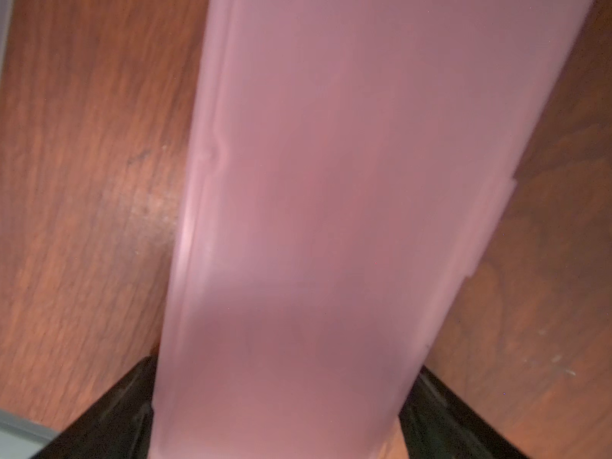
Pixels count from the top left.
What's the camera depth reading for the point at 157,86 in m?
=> 0.068
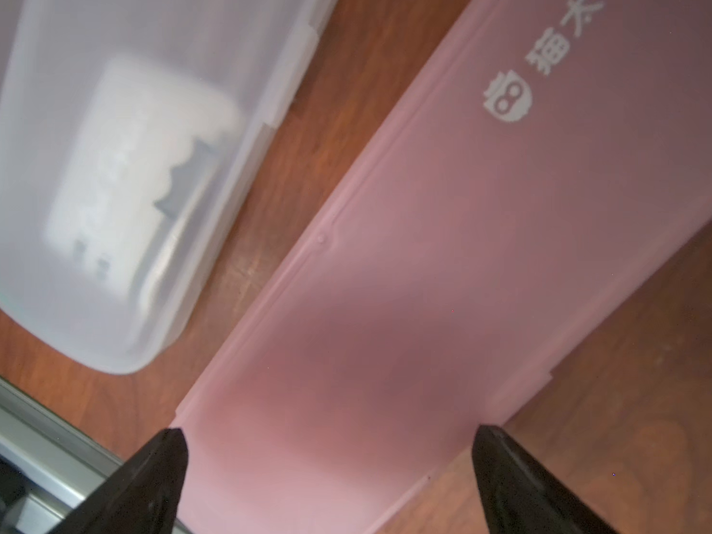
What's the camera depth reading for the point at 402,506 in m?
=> 0.122
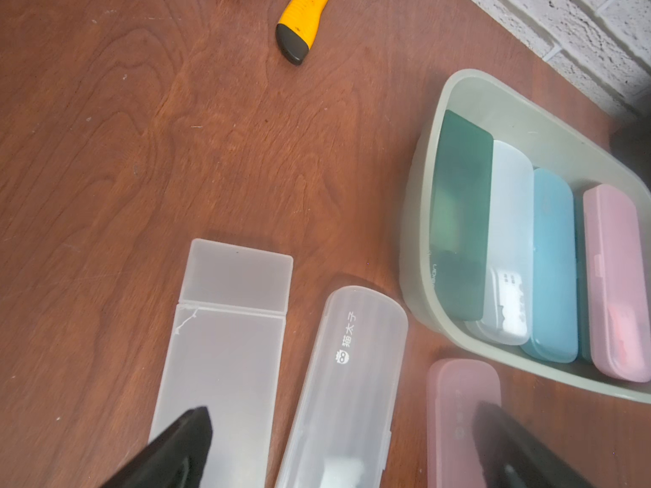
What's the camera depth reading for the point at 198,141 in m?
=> 0.245
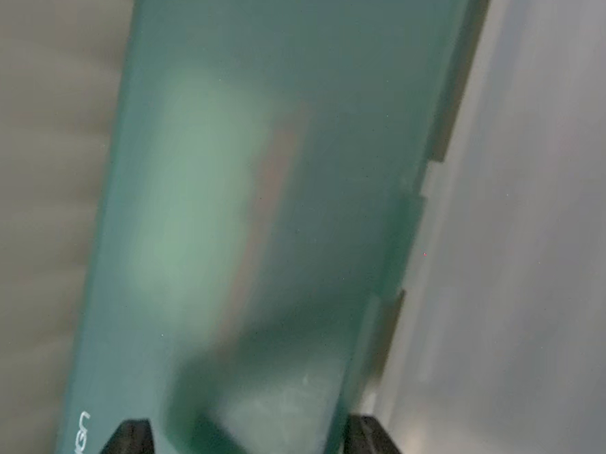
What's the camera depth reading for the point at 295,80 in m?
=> 0.095
